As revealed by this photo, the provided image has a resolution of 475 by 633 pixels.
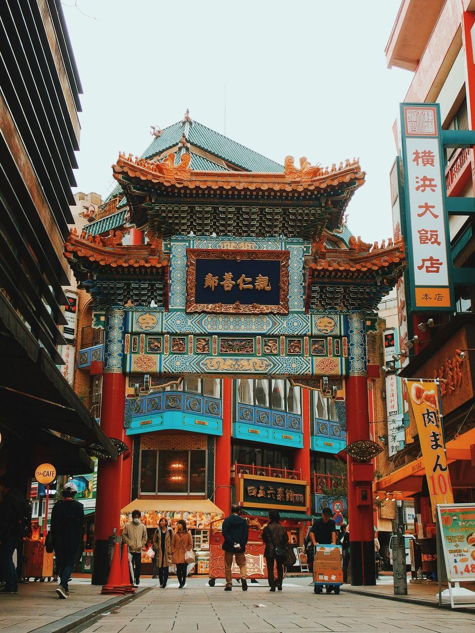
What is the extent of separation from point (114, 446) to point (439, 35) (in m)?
15.4

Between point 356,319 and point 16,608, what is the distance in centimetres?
1231

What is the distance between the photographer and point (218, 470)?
125 feet

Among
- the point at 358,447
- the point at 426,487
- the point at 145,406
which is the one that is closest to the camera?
the point at 358,447

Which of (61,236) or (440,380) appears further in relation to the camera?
(61,236)

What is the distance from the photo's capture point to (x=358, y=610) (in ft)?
34.7

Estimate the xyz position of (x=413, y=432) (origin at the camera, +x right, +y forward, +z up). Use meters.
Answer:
(5.26, 22.73, -3.49)

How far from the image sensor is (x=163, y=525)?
18828 millimetres

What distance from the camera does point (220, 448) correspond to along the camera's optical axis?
38.5m

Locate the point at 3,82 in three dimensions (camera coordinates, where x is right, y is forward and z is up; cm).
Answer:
(-438, 1422, 438)

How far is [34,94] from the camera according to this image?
16688mm

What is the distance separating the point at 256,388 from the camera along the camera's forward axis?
140ft

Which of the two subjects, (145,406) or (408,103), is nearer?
(408,103)

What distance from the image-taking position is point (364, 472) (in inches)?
723

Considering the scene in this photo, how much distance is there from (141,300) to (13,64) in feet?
23.4

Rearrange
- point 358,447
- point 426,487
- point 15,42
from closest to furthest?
point 15,42 → point 358,447 → point 426,487

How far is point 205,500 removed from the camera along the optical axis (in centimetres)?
3697

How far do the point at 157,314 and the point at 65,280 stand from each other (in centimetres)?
408

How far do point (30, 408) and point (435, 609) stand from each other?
25.1 feet

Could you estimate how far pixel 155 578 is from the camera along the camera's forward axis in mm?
27297

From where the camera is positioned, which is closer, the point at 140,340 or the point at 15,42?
the point at 15,42

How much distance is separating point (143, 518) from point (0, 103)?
25.1 metres

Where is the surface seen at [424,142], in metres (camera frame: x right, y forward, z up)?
(4.79, 19.47, 4.47)
